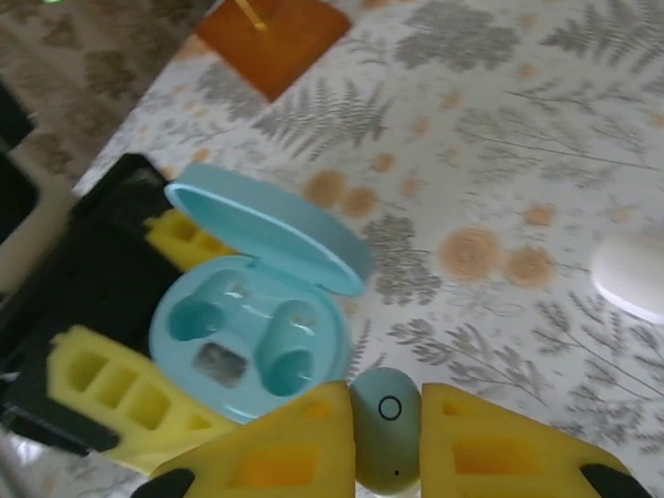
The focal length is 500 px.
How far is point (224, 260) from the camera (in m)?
0.148
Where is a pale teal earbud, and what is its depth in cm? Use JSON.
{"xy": [387, 422], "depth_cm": 8.6}
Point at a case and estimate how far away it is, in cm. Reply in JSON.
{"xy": [250, 328], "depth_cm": 13.5}
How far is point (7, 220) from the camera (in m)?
0.140
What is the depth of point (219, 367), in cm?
13.0
